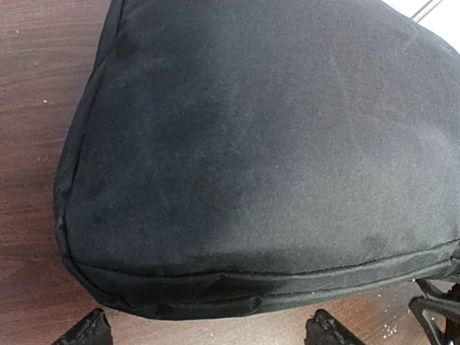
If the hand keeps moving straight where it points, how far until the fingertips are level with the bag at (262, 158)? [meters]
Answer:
0.027 meters
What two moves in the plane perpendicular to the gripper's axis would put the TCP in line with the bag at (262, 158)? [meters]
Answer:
right: 0.018 meters and up: 0.055 meters
